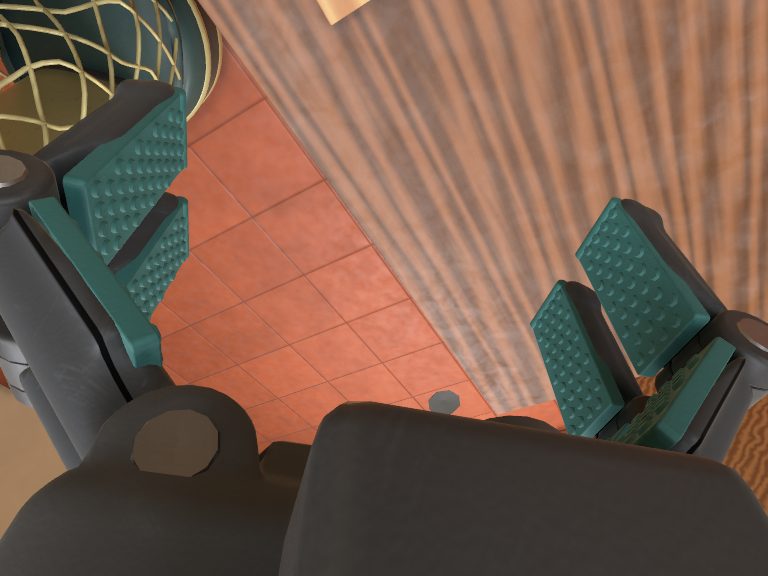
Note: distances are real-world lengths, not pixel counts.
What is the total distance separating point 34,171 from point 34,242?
16 mm

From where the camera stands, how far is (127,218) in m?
0.094

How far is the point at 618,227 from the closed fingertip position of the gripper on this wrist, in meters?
0.061

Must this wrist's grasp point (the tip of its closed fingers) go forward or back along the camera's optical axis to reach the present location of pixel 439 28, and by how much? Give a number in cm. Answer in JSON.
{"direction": "forward", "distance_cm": 41.9}

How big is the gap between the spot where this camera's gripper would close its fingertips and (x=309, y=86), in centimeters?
53.3

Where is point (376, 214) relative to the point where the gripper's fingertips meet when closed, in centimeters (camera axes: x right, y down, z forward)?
(-1.3, -9.6, 59.5)

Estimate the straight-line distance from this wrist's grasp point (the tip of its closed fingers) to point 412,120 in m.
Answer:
0.536

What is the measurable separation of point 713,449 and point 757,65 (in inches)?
27.65

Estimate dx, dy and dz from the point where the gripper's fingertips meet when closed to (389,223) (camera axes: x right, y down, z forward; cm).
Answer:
(0.7, -8.3, 60.6)

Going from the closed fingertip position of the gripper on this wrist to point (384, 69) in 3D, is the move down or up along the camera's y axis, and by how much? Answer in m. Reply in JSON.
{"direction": "up", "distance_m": 0.252}

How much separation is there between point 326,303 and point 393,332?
0.361 m

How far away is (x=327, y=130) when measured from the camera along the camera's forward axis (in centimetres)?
64.1

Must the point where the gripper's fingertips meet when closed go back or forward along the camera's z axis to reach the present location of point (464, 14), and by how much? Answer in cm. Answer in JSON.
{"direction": "forward", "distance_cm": 40.8}

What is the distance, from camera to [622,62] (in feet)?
1.883

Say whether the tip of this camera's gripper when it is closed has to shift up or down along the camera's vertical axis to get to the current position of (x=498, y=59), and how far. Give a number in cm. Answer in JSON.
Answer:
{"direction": "up", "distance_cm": 25.9}

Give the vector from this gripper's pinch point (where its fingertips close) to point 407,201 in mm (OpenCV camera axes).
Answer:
(34, -113, 578)

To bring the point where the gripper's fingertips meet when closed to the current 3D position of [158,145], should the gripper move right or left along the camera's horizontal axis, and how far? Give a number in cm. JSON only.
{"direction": "left", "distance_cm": 4.9}

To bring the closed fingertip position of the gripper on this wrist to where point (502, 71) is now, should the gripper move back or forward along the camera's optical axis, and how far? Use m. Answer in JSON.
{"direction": "forward", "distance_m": 0.449}

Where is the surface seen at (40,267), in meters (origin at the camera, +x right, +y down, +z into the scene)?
(-0.046, -0.003, 0.064)

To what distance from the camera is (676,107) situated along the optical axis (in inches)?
23.96
